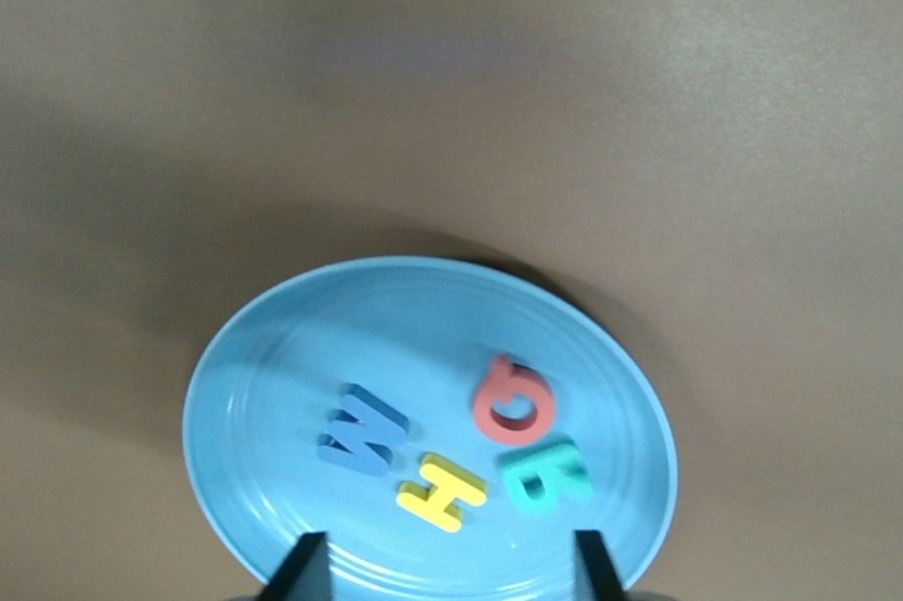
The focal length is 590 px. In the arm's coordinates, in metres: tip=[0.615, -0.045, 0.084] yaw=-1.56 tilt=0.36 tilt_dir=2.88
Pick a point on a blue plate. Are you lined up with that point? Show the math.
Blue plate: at (276, 411)
Spot straight below the gripper: (480, 403)
Gap right in the picture ≈ -0.087 m
Gap up in the picture ≈ -0.012 m
Picture right, in the arm's axes = (cos(yaw), sin(yaw)) = (cos(-1.56), sin(-1.56)) = (0.011, -1.000)
Picture up, in the arm's axes = (-sin(yaw), cos(yaw)) = (1.000, 0.011)
Move = gap right × picture right + gap up × picture up = -0.087 × (0.011, -1.000) + (-0.012) × (1.000, 0.011) = (-0.013, 0.087) m
New position = tip + move = (0.615, -0.045) + (-0.013, 0.087) = (0.602, 0.042) m
Length of the move = √((-0.013)² + 0.087²) = 0.088 m
Lined up (within 0.02 m)? 0.088 ≥ 0.02, so no
